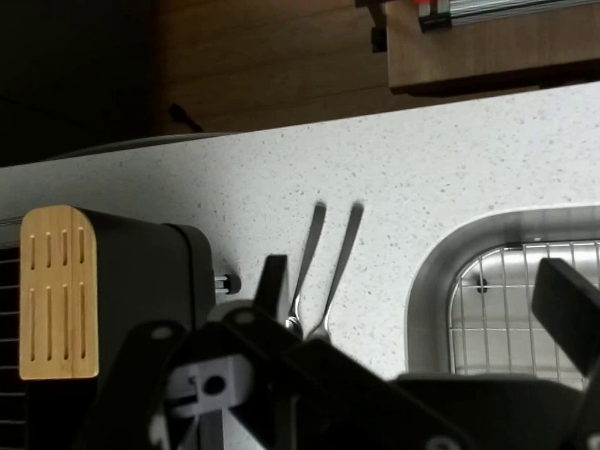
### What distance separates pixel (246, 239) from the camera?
Approximately 46.9 cm

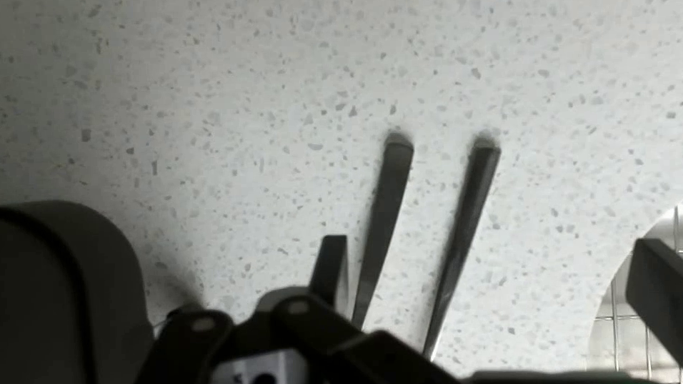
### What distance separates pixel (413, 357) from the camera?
Approximately 9.0 cm

